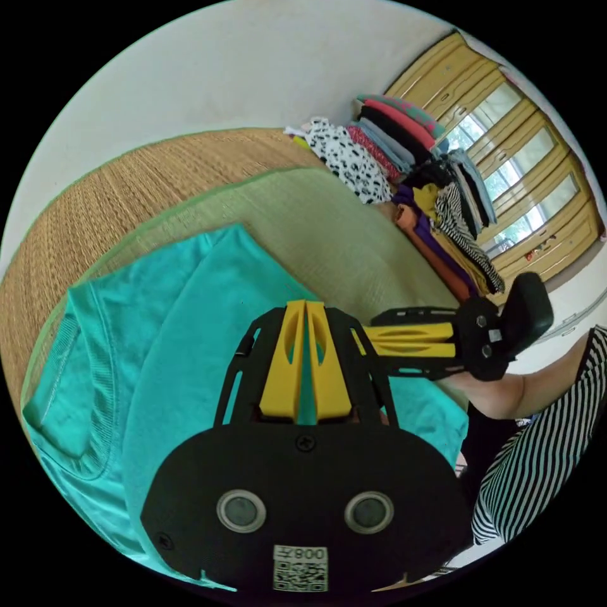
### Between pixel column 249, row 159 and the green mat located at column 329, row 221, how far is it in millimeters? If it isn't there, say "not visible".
265 millimetres

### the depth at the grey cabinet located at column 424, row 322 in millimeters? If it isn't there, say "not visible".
not visible

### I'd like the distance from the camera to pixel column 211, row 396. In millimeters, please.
140 millimetres

